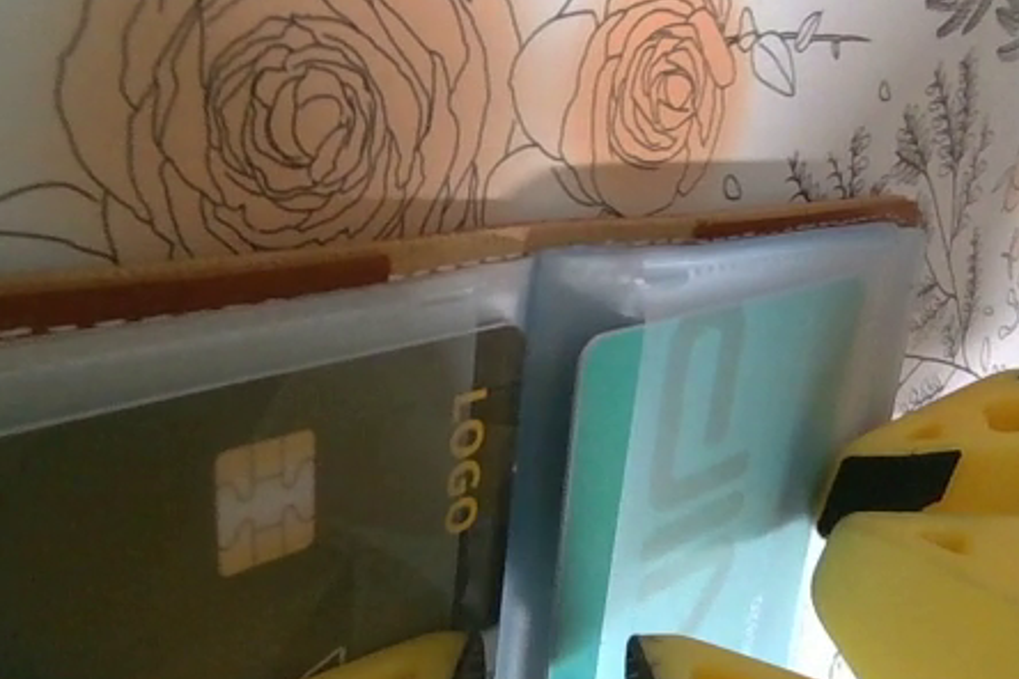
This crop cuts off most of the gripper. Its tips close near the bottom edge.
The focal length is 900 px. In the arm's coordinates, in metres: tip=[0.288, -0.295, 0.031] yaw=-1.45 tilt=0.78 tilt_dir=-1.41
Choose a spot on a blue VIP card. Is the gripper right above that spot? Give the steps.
Blue VIP card: pixel (703, 443)
Spot straight below the gripper: (535, 659)
Gap right in the image ≈ 0.027 m
Gap up in the image ≈ 0.016 m
Image right, in the arm's axes = (cos(yaw), sin(yaw)) = (cos(-1.45), sin(-1.45)) = (0.121, -0.993)
Image up, in the arm's axes = (-sin(yaw), cos(yaw)) = (0.993, 0.121)
Move = gap right × image right + gap up × image up = 0.027 × (0.121, -0.993) + 0.016 × (0.993, 0.121) = (0.019, -0.025) m
Target = tip + move = (0.288, -0.295) + (0.019, -0.025) = (0.307, -0.320) m
Distance to move = √(0.019² + (-0.025)²) = 0.031 m
Lined up (within 0.02 m)? 0.031 ≥ 0.02, so no
